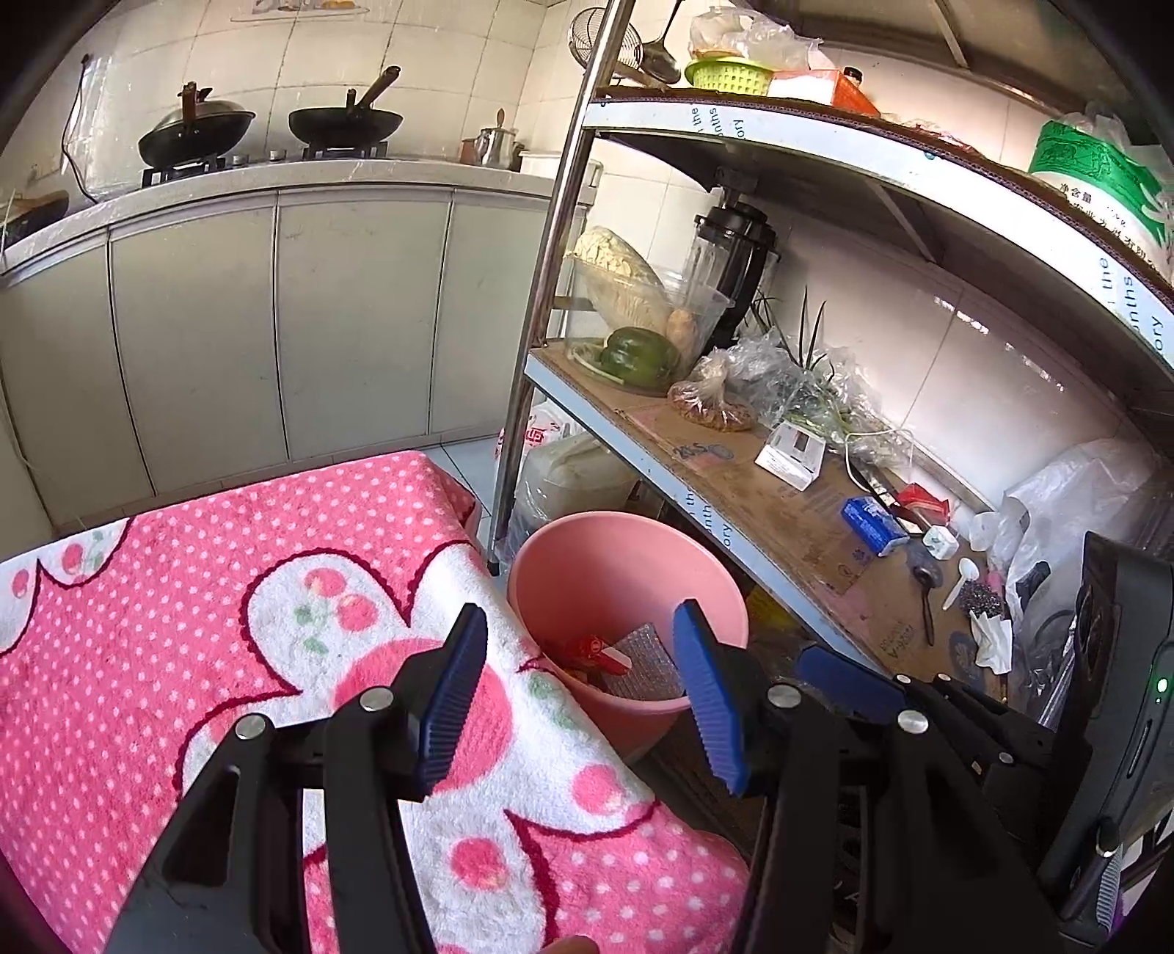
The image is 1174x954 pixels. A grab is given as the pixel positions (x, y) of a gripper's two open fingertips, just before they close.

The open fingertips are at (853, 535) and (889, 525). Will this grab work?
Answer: Yes

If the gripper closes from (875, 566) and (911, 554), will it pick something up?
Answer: No

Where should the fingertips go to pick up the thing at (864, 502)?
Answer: [[867, 548], [908, 545]]

